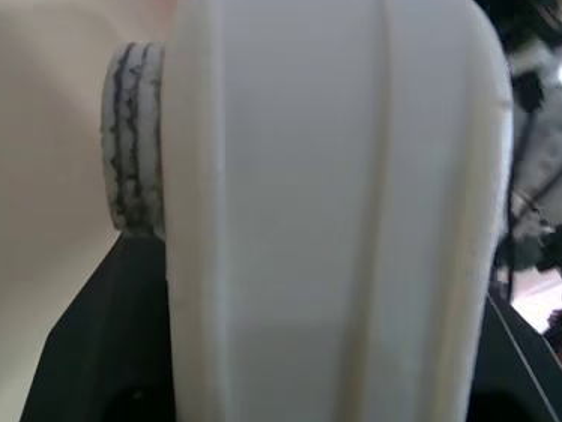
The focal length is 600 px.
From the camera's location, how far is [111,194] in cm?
6.1

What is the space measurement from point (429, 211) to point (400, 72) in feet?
0.04

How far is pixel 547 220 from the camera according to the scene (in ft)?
1.26

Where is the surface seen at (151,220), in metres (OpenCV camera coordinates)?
(-0.014, 0.001, 0.061)

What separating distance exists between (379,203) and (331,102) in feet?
0.03

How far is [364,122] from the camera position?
55 mm

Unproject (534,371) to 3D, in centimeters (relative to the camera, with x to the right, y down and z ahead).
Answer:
(2.8, 1.8, 6.9)

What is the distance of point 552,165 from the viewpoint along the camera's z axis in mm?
369

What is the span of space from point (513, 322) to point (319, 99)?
0.130 ft

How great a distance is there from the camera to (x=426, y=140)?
5.6cm

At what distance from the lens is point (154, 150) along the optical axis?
0.06 metres

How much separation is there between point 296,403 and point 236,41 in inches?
1.37

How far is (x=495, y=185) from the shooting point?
5.8 cm

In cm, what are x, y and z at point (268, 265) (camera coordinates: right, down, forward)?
(-0.1, 0.5, 5.6)

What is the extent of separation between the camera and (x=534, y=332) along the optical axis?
0.07m

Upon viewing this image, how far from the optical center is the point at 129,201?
0.198ft

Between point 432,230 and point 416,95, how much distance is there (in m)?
0.01
